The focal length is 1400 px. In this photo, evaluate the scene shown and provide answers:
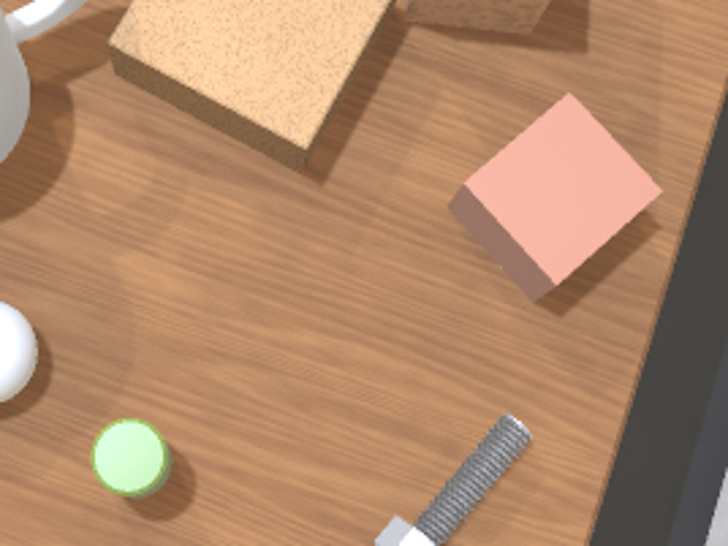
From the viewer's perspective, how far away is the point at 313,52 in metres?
0.431

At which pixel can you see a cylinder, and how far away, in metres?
(131, 457), 0.398 metres

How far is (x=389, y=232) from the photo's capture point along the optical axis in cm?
45.8

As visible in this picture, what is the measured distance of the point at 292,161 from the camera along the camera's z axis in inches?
17.62

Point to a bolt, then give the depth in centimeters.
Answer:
[449,506], 43.1 centimeters

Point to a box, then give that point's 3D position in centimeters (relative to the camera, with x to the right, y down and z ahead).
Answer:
(253, 23), at (-3.4, -7.8, 43.1)

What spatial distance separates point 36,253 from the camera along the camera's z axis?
0.445m

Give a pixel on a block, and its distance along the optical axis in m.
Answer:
(552,196), 0.430 m
